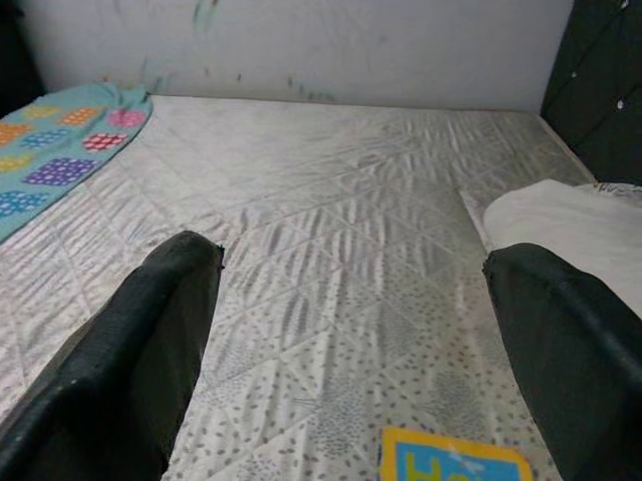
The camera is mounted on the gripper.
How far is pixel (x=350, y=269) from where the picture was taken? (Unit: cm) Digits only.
70.1
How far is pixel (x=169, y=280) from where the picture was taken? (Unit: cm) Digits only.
7.2
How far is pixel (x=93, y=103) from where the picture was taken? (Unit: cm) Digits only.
134.3
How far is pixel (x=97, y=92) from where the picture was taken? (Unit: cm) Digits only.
141.6
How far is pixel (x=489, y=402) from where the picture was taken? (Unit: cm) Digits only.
50.6
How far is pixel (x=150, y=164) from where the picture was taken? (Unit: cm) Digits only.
102.2
